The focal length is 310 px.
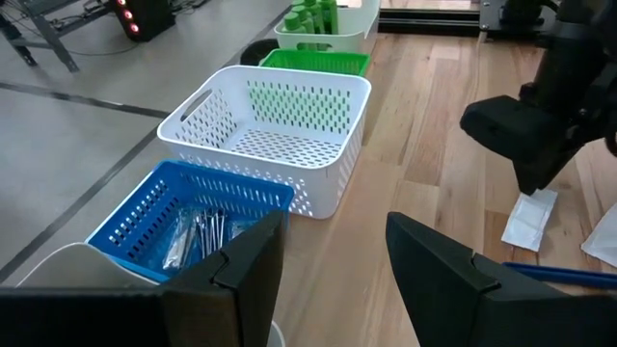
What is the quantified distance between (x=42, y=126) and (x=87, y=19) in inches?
53.46

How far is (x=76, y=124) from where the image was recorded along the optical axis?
2136 mm

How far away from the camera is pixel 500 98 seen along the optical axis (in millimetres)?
248

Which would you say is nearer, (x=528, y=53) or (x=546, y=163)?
(x=546, y=163)

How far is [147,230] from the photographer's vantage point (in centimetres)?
31.0

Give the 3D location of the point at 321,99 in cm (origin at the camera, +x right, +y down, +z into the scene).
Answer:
(1.3, -9.1, 37.2)

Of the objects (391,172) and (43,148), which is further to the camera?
(43,148)

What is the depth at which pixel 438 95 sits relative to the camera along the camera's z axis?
445 mm

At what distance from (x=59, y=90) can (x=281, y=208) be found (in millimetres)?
3133

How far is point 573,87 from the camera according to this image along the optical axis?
0.228 meters

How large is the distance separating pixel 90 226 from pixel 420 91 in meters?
1.630

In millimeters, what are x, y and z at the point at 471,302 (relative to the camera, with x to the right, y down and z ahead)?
(32, 25, 60)

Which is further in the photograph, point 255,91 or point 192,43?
point 192,43

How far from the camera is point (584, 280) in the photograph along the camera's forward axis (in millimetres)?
243

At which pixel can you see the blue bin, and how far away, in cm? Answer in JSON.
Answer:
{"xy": [184, 222], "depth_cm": 33.0}

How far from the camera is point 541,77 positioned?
0.805 feet

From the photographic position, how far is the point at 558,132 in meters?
0.219
